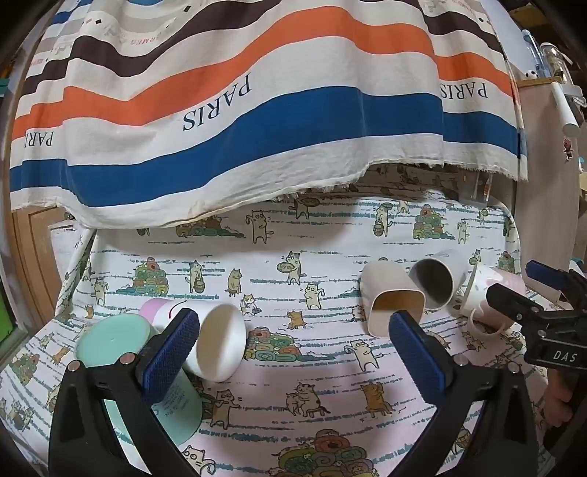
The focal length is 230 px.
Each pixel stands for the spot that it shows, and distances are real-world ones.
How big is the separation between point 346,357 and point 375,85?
0.371 metres

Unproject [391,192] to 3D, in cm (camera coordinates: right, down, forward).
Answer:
(20.0, -10.7, 41.5)

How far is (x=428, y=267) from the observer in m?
0.328

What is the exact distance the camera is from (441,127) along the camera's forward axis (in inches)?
9.72

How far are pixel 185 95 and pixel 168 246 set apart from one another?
0.242m

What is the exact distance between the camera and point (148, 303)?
0.207m

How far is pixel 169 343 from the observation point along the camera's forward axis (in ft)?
0.242

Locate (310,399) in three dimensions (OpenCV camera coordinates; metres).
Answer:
(0.017, 0.140, 0.169)

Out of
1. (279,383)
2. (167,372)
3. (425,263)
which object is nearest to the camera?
(167,372)

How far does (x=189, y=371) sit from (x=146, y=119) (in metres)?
0.354

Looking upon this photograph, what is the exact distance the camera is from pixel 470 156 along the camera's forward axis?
0.316 metres

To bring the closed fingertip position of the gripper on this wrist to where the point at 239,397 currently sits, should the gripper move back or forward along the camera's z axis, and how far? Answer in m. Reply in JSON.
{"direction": "forward", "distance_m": 0.038}

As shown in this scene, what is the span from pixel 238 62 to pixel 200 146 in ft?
0.460

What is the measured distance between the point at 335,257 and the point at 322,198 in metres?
0.096

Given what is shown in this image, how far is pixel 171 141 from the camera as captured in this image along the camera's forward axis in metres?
0.264

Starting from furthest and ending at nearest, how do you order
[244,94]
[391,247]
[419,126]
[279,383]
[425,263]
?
[391,247], [425,263], [419,126], [244,94], [279,383]

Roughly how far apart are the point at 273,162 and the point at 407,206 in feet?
0.815

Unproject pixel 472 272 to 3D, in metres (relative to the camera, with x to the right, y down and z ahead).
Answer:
(0.276, 0.041, 0.262)

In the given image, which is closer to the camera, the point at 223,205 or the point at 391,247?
the point at 223,205

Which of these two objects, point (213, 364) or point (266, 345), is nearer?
point (213, 364)

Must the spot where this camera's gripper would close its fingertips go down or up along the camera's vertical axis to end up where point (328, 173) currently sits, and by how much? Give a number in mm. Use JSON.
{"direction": "up", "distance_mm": 111}

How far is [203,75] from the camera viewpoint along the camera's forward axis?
0.815 feet

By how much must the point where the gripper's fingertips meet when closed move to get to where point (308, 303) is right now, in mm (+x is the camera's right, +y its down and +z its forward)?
(25, 53, 203)

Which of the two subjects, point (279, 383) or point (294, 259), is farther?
point (294, 259)

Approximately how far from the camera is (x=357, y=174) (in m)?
0.245

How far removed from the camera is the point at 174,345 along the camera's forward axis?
77 millimetres

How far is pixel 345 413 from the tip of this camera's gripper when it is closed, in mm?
122
